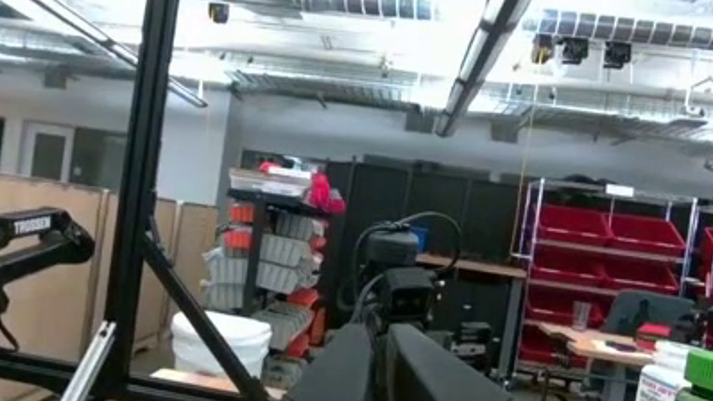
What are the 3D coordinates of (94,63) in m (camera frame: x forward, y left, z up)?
(4.938, 2.273, 1.180)

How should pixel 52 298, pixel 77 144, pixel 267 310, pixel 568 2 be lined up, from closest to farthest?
pixel 52 298 → pixel 267 310 → pixel 568 2 → pixel 77 144

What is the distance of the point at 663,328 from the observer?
9.089 feet

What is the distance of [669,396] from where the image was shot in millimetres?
447

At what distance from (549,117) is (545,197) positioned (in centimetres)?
81.1

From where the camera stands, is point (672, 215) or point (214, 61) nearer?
point (672, 215)

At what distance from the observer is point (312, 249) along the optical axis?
9.916ft

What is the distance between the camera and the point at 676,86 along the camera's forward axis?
4.60 metres

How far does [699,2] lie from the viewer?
4.04 metres

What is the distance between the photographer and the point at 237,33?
4.68 metres

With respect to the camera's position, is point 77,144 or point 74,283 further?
point 77,144

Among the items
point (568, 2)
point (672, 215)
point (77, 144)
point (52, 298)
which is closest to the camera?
point (52, 298)

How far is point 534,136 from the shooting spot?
16.254 ft

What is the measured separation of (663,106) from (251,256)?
12.073ft

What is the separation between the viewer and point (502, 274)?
3790mm

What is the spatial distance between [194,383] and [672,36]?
415.2 cm

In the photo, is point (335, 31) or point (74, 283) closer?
point (74, 283)

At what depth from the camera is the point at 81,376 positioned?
69.3cm

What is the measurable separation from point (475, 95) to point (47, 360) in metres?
4.48

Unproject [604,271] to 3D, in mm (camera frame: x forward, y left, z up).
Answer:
(4117, -1720, -500)

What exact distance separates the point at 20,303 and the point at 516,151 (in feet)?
12.96

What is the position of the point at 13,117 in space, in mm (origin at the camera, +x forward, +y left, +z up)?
(4874, 2981, 724)

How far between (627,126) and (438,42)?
5.698 ft
